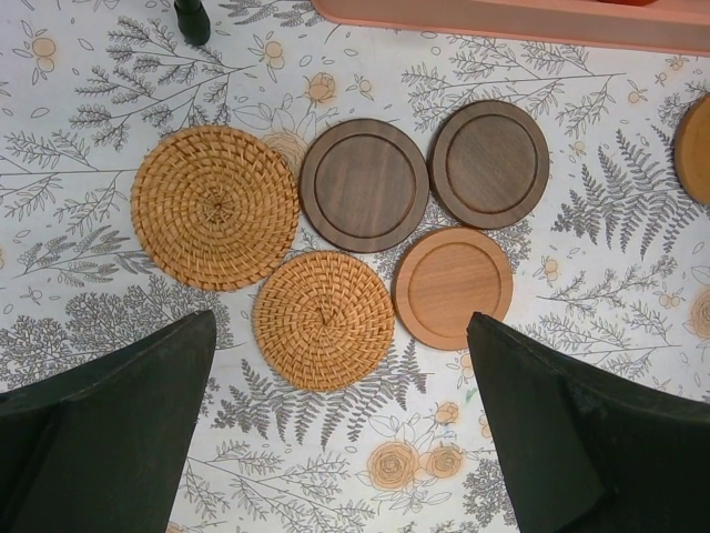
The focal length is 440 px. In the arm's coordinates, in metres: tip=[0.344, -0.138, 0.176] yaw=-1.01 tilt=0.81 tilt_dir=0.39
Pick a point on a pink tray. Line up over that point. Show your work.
Pink tray: pixel (669, 24)
Where the gripper would land: (306, 280)
Error right in the picture: about 0.236 m
Error up in the picture: about 0.168 m
Picture right, in the arm's axes = (cos(yaw), sin(yaw)) = (cos(-1.01), sin(-1.01)) = (0.532, -0.847)
Picture up, in the arm's axes = (-sin(yaw), cos(yaw)) = (0.847, 0.532)
Move = error right * picture right + error up * picture up = 0.236 * (0.532, -0.847) + 0.168 * (0.847, 0.532) = (0.268, -0.111) m
Goal = tip + move = (0.344, -0.138) + (0.268, -0.111) = (0.612, -0.249) m
Distance to move = sqrt(0.268^2 + (-0.111)^2) = 0.290 m
Lined up before the move (within 0.02 m)? 0.290 >= 0.02, so no
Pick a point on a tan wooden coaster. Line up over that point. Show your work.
Tan wooden coaster: pixel (455, 274)
Where the gripper would land: (306, 280)
Error right in the picture: about 0.105 m
Error up in the picture: about 0.002 m
Picture right, in the arm's axes = (cos(yaw), sin(yaw)) = (cos(-1.01), sin(-1.01)) = (0.532, -0.847)
Picture up, in the arm's axes = (-sin(yaw), cos(yaw)) = (0.847, 0.532)
Move = error right * picture right + error up * picture up = 0.105 * (0.532, -0.847) + 0.002 * (0.847, 0.532) = (0.058, -0.088) m
Goal = tip + move = (0.344, -0.138) + (0.058, -0.088) = (0.402, -0.226) m
Distance to move = sqrt(0.058^2 + (-0.088)^2) = 0.105 m
Lined up before the move (within 0.02 m)? 0.105 >= 0.02, so no
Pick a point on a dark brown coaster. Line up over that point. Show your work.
Dark brown coaster: pixel (363, 171)
Where the gripper would land: (306, 280)
Error right in the picture: about 0.038 m
Error up in the picture: about 0.073 m
Picture right, in the arm's axes = (cos(yaw), sin(yaw)) = (cos(-1.01), sin(-1.01)) = (0.532, -0.847)
Picture up, in the arm's axes = (-sin(yaw), cos(yaw)) = (0.847, 0.532)
Move = error right * picture right + error up * picture up = 0.038 * (0.532, -0.847) + 0.073 * (0.847, 0.532) = (0.082, 0.007) m
Goal = tip + move = (0.344, -0.138) + (0.082, 0.007) = (0.426, -0.131) m
Distance to move = sqrt(0.082^2 + 0.007^2) = 0.082 m
Lined up before the move (within 0.02 m)? 0.082 >= 0.02, so no
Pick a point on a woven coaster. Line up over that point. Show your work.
Woven coaster: pixel (213, 194)
Where the gripper would land: (306, 280)
Error right in the picture: about -0.061 m
Error up in the picture: about 0.056 m
Picture right, in the arm's axes = (cos(yaw), sin(yaw)) = (cos(-1.01), sin(-1.01)) = (0.532, -0.847)
Picture up, in the arm's axes = (-sin(yaw), cos(yaw)) = (0.847, 0.532)
Move = error right * picture right + error up * picture up = -0.061 * (0.532, -0.847) + 0.056 * (0.847, 0.532) = (0.015, 0.081) m
Goal = tip + move = (0.344, -0.138) + (0.015, 0.081) = (0.359, -0.057) m
Distance to move = sqrt(0.015^2 + 0.081^2) = 0.082 m
Lined up before the move (within 0.02 m)? 0.082 >= 0.02, so no
